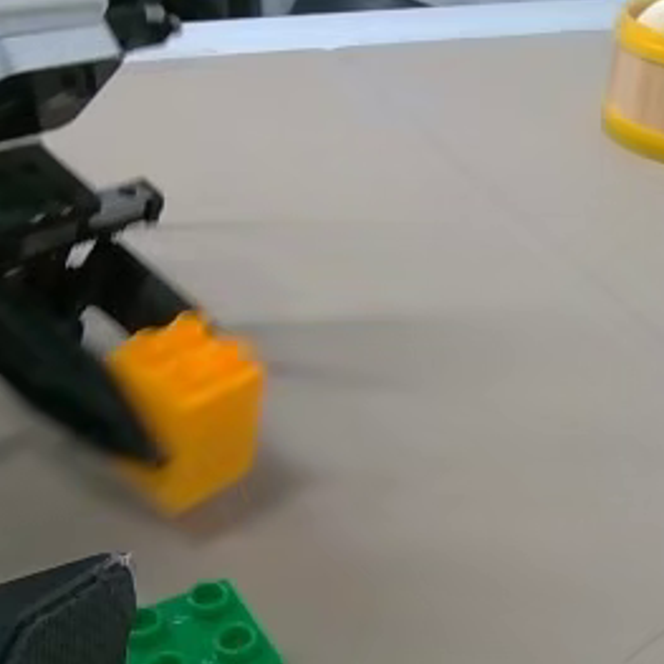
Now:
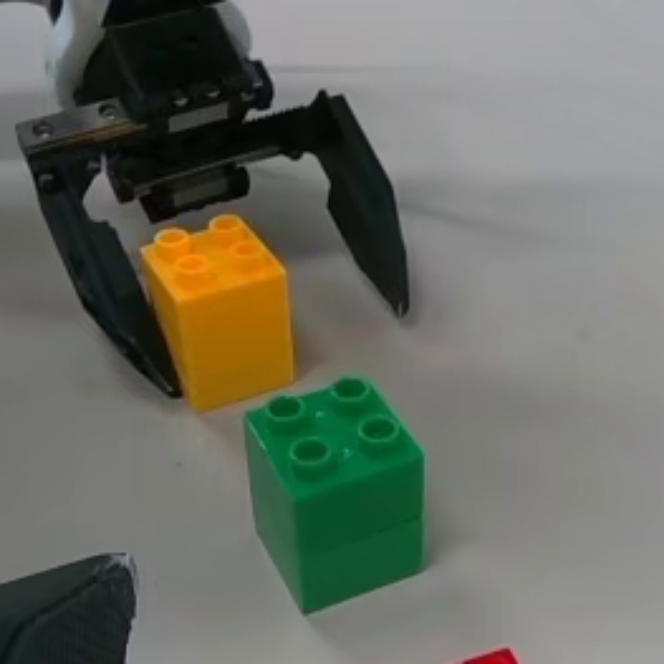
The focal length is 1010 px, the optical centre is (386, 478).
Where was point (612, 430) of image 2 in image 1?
[486, 601]
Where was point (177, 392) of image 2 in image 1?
hidden
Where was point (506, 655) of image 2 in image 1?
out of view
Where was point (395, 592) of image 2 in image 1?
out of view
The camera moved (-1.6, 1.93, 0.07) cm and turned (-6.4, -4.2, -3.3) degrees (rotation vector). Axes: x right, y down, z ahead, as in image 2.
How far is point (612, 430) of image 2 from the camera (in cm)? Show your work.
Same point in image 1: (486, 601)
Lens distortion: small
With the camera's turn undone = (486, 601) rotated by (6.4, 4.2, 3.3) degrees = (556, 496)
Parallax in y = 496 - 430 = 66 px
Pixels from centre = 496 - 478 = 18 px
Depth = (focal length * move down - pixels from centre * move ahead) / parallax = (1010 * 1.93 - 18 * 0.07) / 66 = (1949.3 - 1.26) / 66 = 1948.04 / 66 = 29.5 cm
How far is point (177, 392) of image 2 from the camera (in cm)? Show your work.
Same point in image 1: hidden, so can't triangulate
Depth: about 29.4 cm
